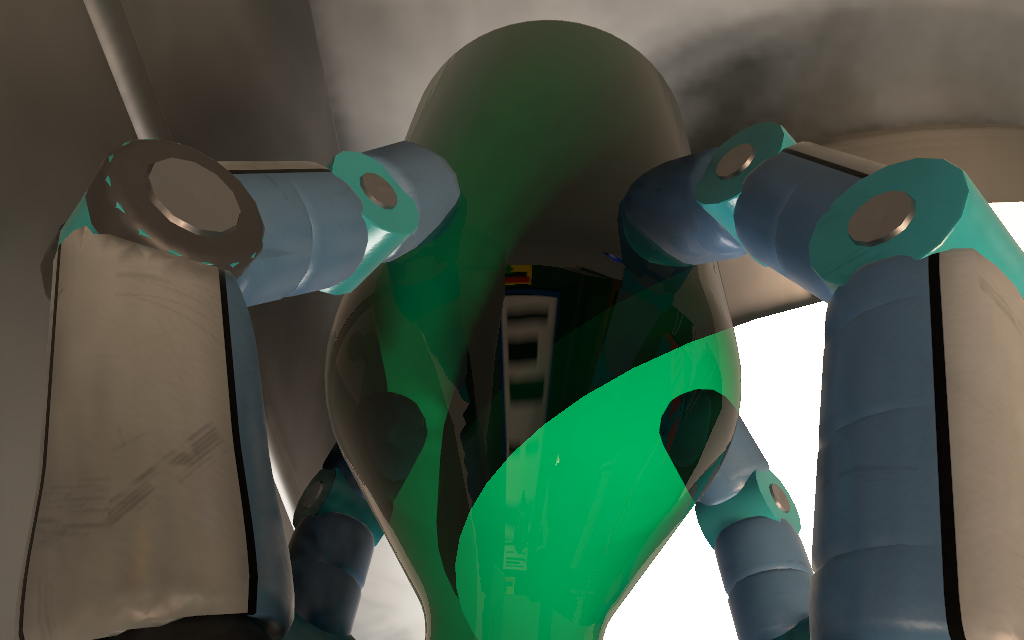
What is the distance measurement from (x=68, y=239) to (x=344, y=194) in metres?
0.030

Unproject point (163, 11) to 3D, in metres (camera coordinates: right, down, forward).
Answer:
(-0.052, -0.046, 0.108)

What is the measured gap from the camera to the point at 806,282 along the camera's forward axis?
3.02 inches

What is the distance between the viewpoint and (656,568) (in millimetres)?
246

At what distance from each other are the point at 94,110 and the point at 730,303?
0.466 ft

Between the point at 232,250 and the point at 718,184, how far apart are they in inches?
2.32

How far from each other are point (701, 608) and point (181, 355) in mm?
248

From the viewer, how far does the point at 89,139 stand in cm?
9.2

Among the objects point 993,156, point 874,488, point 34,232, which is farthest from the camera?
point 993,156

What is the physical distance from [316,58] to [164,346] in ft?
0.452

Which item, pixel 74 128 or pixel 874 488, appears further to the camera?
pixel 74 128

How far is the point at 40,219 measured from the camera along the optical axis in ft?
0.275

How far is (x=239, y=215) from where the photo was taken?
6.9 cm

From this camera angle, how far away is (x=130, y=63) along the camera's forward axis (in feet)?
0.319

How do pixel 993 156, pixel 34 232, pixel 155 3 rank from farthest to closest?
pixel 993 156
pixel 155 3
pixel 34 232

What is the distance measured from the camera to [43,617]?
0.044 m

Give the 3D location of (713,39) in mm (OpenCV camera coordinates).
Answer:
(52, -72, 185)

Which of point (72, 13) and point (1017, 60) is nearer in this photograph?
point (72, 13)

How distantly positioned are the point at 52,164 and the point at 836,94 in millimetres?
182

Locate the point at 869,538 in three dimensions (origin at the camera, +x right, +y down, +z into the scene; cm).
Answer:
(2.4, 1.5, 4.9)

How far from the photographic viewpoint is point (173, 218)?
0.062 m

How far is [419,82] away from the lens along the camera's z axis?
19.8cm

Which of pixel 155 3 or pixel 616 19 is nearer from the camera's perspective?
pixel 155 3
